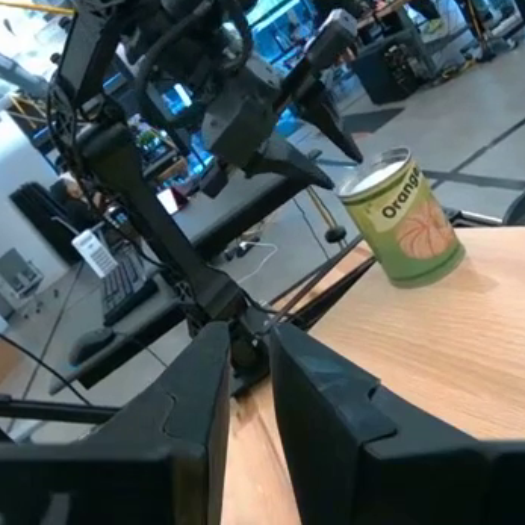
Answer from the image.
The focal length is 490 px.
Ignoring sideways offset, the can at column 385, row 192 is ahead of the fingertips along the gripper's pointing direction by 300 millimeters.
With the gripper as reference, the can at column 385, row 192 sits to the right.
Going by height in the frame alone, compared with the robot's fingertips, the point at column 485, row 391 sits lower.
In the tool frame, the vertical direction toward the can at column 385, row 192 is down.
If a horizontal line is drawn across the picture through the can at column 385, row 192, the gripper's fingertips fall below it.
